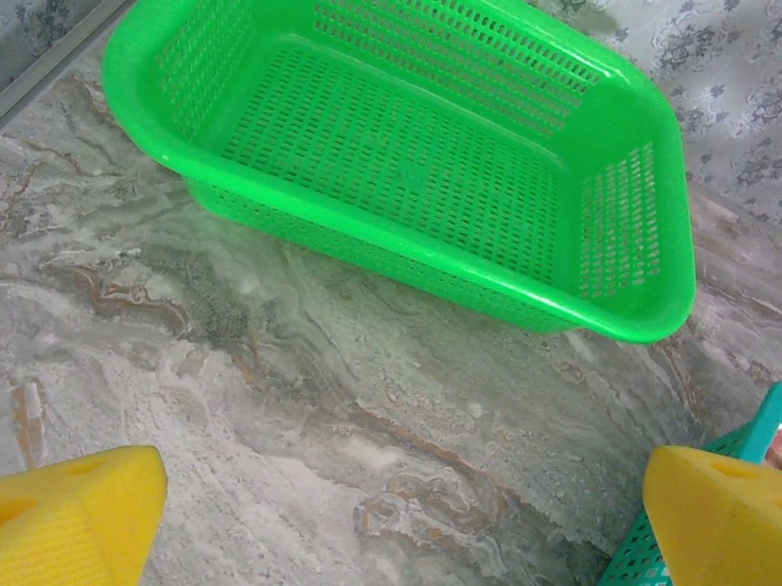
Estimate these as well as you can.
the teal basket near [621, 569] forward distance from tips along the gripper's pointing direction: 13.1 centimeters
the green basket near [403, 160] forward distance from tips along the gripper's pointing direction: 33.8 centimeters
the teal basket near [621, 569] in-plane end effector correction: right by 14.1 centimeters / down by 21.9 centimeters
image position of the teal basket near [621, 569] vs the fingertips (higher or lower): lower
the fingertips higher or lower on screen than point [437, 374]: lower
